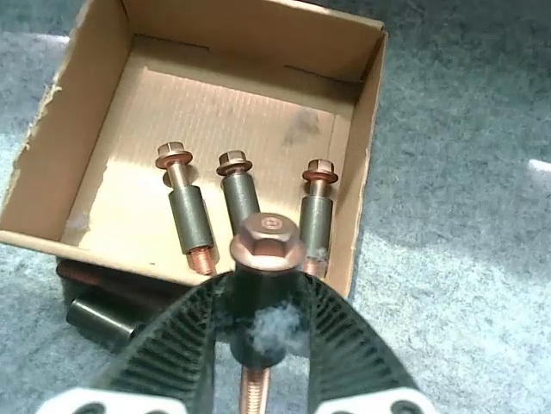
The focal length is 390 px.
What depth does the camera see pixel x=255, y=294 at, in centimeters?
10.4 cm.

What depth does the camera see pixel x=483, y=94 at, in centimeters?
25.9 cm.

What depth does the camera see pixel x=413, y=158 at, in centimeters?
24.4 cm.

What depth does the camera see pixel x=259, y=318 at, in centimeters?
10.6 cm.

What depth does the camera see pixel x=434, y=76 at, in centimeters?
26.1 cm.

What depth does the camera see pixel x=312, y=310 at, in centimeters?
10.5 cm.

